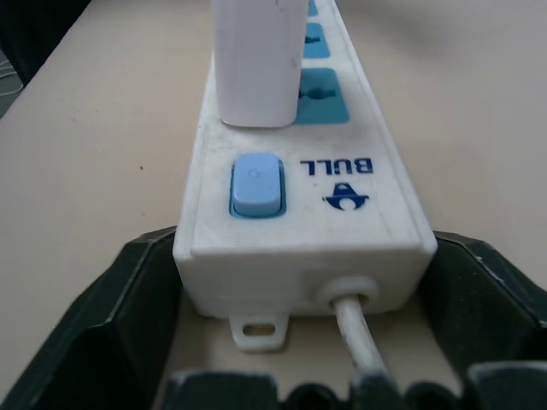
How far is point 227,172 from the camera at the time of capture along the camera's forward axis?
8.4 centimetres

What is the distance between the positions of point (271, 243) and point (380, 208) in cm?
2.6

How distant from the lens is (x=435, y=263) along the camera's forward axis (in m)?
0.076

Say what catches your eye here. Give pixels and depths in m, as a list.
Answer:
- switch (255,183): 0.077 m

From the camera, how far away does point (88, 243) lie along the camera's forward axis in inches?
3.96

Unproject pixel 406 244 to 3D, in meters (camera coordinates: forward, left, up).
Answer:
(0.068, -0.028, -0.008)

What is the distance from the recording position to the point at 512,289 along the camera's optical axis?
0.197 ft

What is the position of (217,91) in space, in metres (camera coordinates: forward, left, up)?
(0.092, 0.014, 0.031)

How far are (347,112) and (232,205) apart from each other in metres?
0.045

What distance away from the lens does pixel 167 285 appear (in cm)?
7.6

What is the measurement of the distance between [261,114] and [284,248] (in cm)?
4.0

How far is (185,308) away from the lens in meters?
0.087

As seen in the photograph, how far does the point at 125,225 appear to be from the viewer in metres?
0.106

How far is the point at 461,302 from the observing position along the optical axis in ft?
0.230

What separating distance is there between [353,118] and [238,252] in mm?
52
